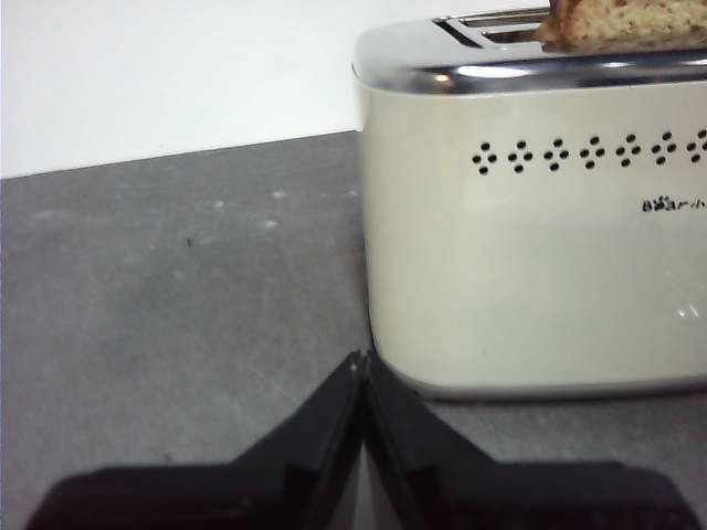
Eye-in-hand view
Give me the depth of pixel (48, 181).
A) 62.6 centimetres
B) 239.9 centimetres
C) 469.8 centimetres
D) 122.5 centimetres
A
Give me the depth of pixel (127, 254).
A) 28.7 centimetres
B) 45.0 centimetres
B
Give me the depth of pixel (542, 260).
A) 21.3 centimetres
B) 42.6 centimetres
C) 170.3 centimetres
D) 85.2 centimetres
A
Give me the depth of pixel (658, 93).
A) 8.5 centimetres
B) 17.7 centimetres
B
